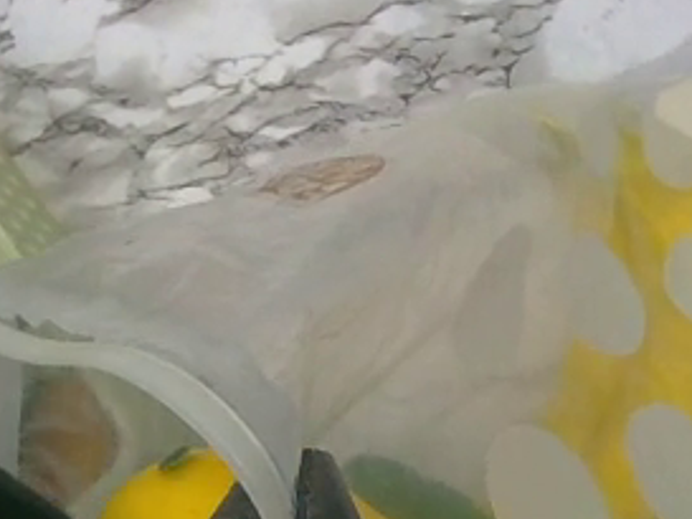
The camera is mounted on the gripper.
Please report how much more distance separates the camera from the point at column 460, row 87 than from the point at column 275, row 482. (Unit: millimetres) Leave out the unit.
Answer:
273
Which is closest to the camera between the point at column 285, row 456 and the point at column 163, row 145?
Answer:
point at column 285, row 456
How far is the point at column 193, row 102 from where the picture was taken (millimetres)? Leave out the unit.
Answer:
441
Estimate the distance that separates the point at column 275, row 482 and the point at column 315, row 13. (Unit: millimetres) Leave out the unit.
Answer:
334
What's the range from the camera to the point at column 315, row 13 (millimetres)? Leave out the unit.
Answer:
432
What's the distance to the point at column 82, row 87 from the camera position (millimetres)? Leave out the unit.
Answer:
467
